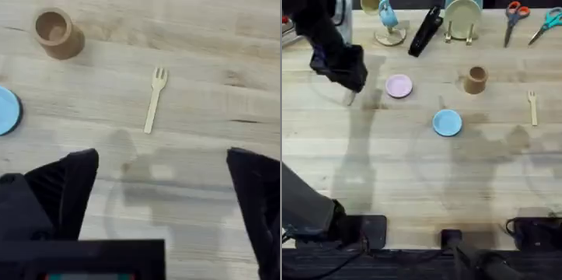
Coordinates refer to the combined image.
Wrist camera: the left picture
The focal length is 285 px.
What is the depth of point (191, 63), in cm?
48.2
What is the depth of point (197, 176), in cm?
46.7
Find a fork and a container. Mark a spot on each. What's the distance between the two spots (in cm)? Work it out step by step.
Fork: pixel (155, 100), depth ~ 46.7 cm
Container: pixel (57, 33), depth ~ 44.4 cm
Difference in the image plane ~ 18.4 cm
Depth difference = 46.7 - 44.4 = 2.3 cm
Distance = sqrt(difference in the image plane**2 + depth difference**2) = sqrt(18.4**2 + 2.3**2) = 18.5 cm
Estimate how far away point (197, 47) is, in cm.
48.6
